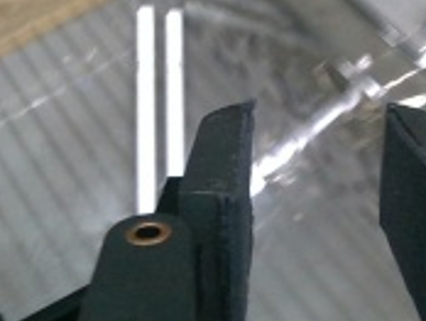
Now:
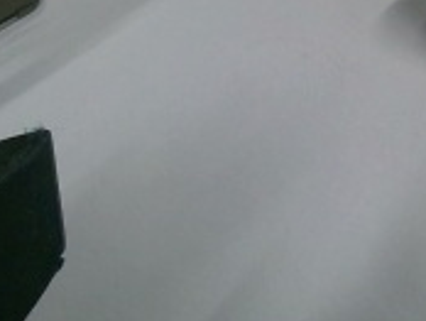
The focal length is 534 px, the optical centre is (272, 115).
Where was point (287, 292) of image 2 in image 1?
out of view
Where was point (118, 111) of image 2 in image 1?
out of view
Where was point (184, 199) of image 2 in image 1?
out of view
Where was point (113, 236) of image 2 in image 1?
out of view
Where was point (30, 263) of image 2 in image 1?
on the gripper
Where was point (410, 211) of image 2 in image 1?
out of view
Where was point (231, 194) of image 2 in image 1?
out of view
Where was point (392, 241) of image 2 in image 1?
out of view
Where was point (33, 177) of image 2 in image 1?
on the gripper
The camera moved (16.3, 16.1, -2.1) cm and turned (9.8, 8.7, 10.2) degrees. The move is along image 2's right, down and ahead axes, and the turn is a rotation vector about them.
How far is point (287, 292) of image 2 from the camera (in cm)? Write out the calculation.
In image 1: out of view, so can't triangulate
Depth by eye ~ 14.5 cm
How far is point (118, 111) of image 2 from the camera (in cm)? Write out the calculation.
In image 1: out of view, so can't triangulate
Depth by eye ~ 17.7 cm
